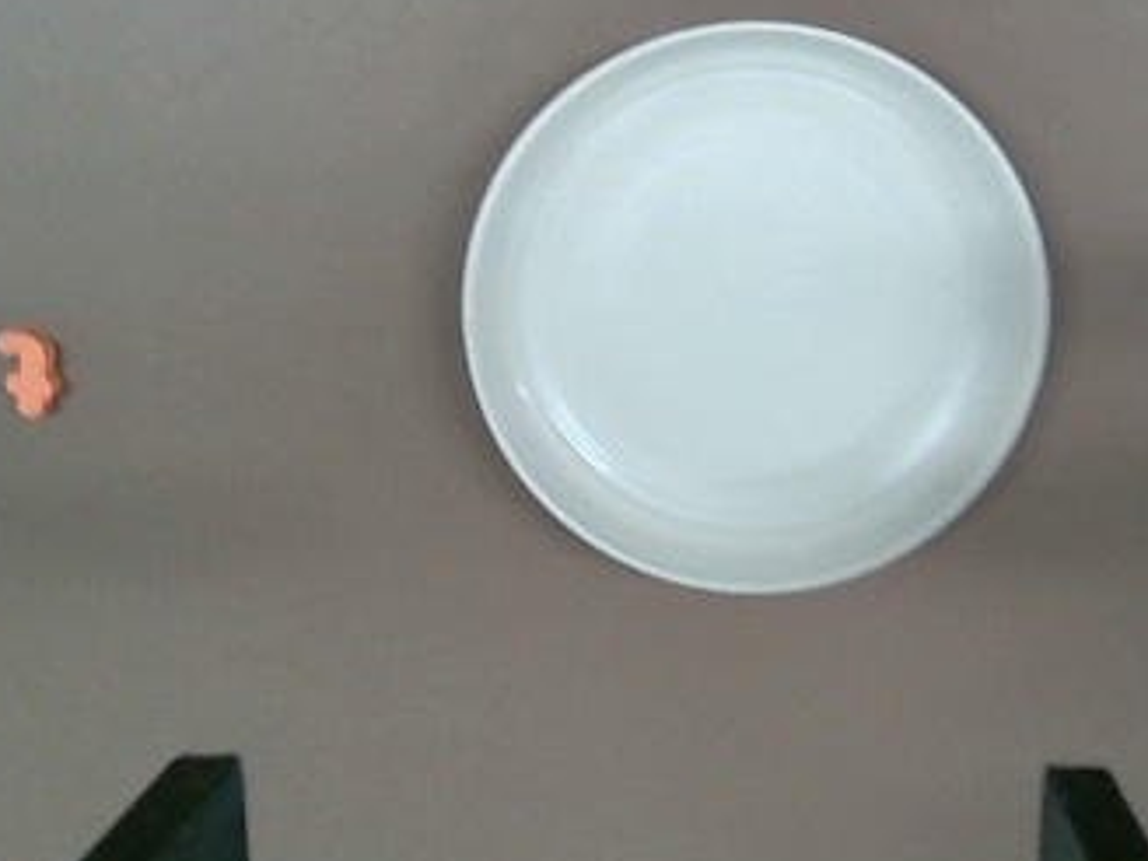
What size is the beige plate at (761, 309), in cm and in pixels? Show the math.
True span ~ 20.0 cm
Edge pixels: (463, 308), (1051, 308)
Span in pixels = 1051 - 463 = 588 px
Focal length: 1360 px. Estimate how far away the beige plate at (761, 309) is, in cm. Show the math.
Depth = focal length * true span / span in pixels = 1360 * 20.0 / 588 = 46.3 cm
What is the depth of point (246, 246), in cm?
48.0
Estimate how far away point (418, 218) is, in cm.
47.8
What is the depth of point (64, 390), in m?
0.49
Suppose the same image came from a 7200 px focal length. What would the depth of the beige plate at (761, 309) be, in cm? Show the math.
Depth = focal length * true span / span in pixels = 7200 * 20.0 / 588 = 244.9 cm
